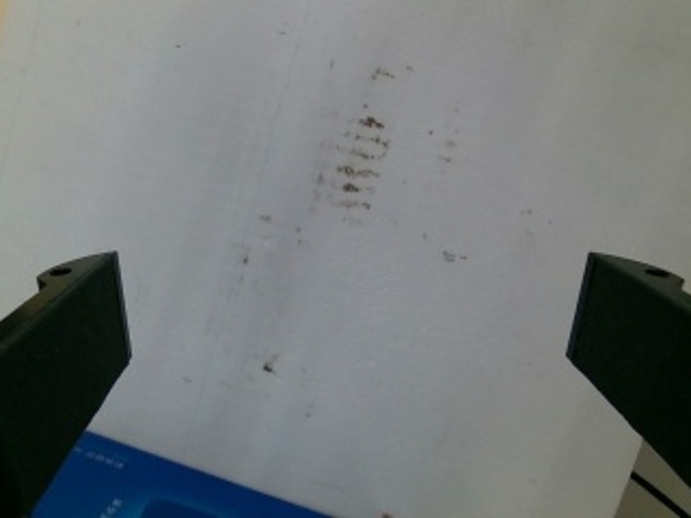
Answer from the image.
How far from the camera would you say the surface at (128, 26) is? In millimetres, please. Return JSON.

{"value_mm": 306}

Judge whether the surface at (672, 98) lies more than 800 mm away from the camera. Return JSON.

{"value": false}

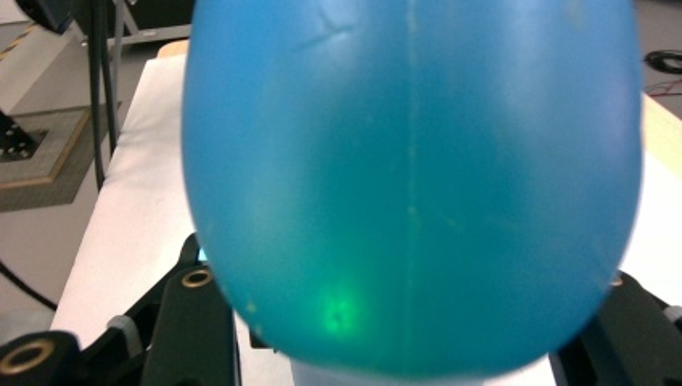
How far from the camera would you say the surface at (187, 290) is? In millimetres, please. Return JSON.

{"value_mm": 73}

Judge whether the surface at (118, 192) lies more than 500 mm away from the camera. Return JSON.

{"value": false}

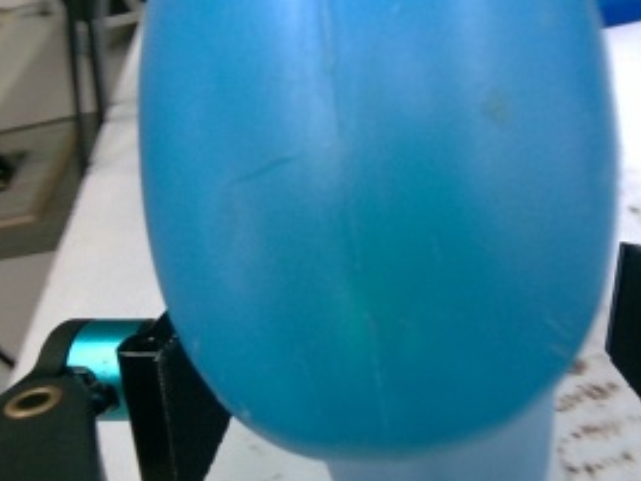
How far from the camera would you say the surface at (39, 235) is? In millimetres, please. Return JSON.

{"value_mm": 1404}

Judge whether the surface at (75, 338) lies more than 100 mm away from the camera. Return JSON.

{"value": false}

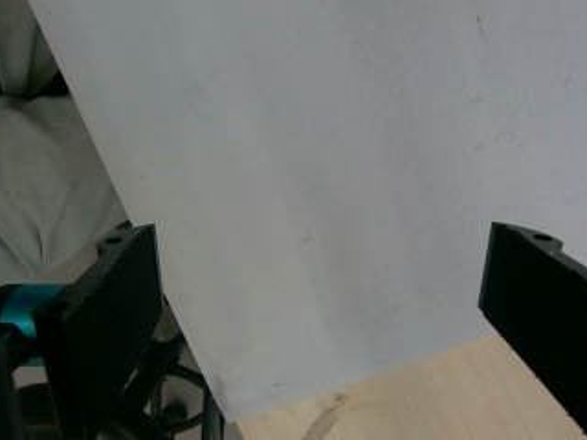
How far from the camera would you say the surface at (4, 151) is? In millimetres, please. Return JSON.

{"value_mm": 348}

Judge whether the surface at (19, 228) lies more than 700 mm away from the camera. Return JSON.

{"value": false}

